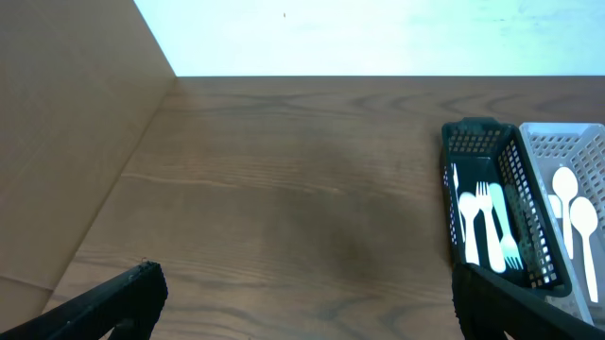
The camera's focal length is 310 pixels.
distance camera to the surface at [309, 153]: 66.3 cm
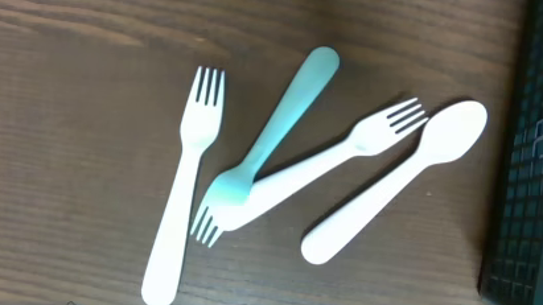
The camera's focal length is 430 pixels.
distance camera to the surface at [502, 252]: 26.4 cm
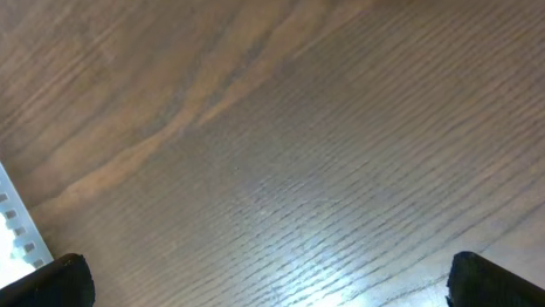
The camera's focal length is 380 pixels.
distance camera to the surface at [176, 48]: 24.0 cm
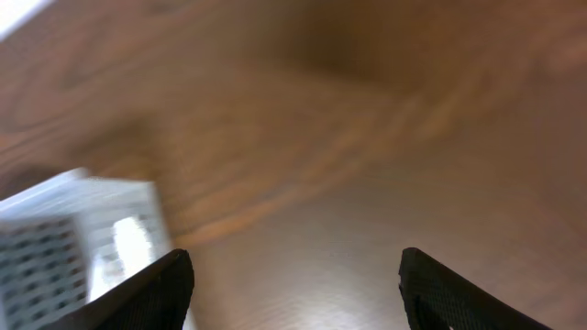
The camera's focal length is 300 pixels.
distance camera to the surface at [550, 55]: 23.2 cm
